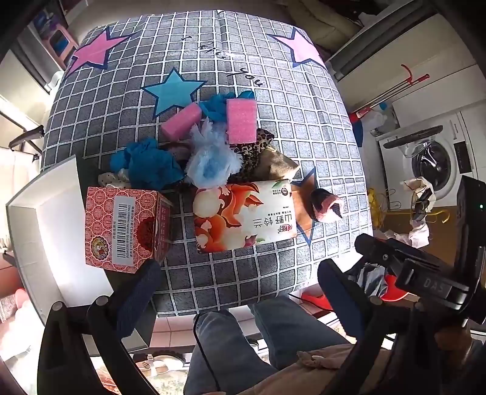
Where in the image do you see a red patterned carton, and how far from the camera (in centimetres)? (124, 228), 14.2 cm
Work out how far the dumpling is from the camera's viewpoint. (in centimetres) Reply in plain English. I don't see the dumpling anywhere in the frame.
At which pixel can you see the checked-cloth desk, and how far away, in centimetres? (273, 91), 35.4 cm
